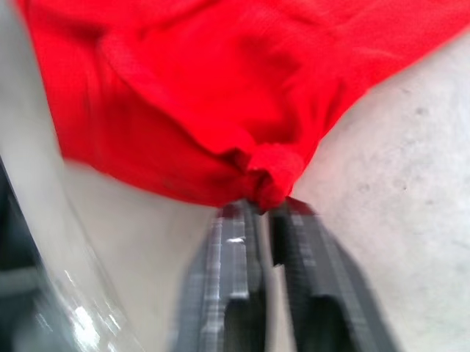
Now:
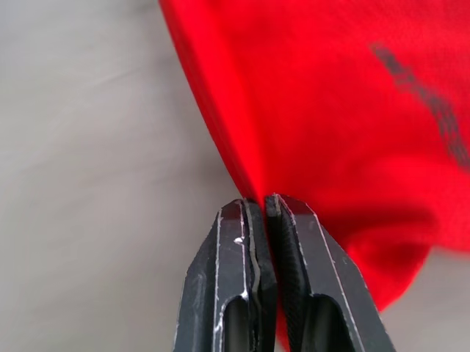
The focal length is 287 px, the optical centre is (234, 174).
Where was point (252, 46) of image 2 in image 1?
out of view
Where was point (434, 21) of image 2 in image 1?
out of view
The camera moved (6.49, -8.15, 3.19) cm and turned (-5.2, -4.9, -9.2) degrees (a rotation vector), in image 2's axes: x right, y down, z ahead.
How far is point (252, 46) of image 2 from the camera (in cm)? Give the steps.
Match in image 1: out of view, so can't triangulate
Estimated depth ≈ 11.7 cm
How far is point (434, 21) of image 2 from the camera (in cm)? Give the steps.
Match in image 1: out of view, so can't triangulate
Estimated depth ≈ 11.5 cm
